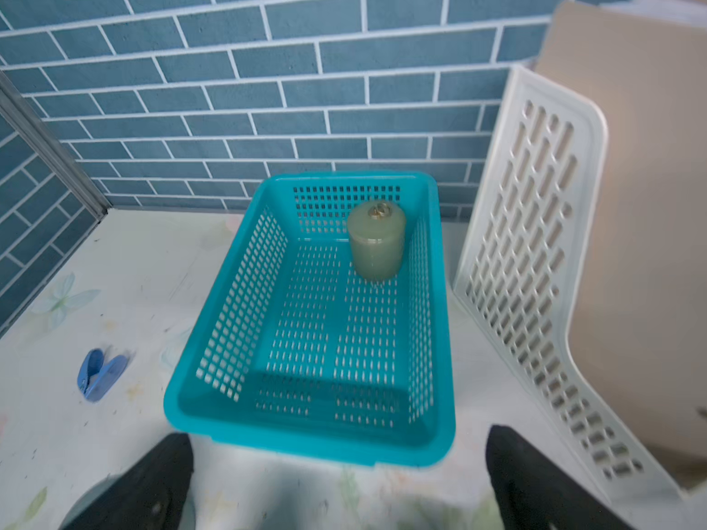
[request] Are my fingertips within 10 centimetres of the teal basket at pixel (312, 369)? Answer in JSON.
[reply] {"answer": false}
